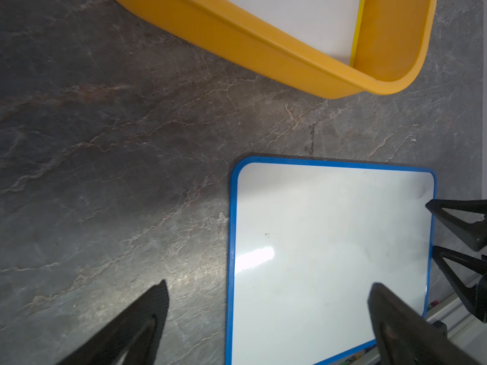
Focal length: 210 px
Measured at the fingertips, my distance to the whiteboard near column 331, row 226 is 15 centimetres.
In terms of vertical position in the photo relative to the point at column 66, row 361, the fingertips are further up.
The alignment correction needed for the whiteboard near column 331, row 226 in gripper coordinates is 7 centimetres right and 5 centimetres down.
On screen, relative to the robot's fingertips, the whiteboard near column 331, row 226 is higher.
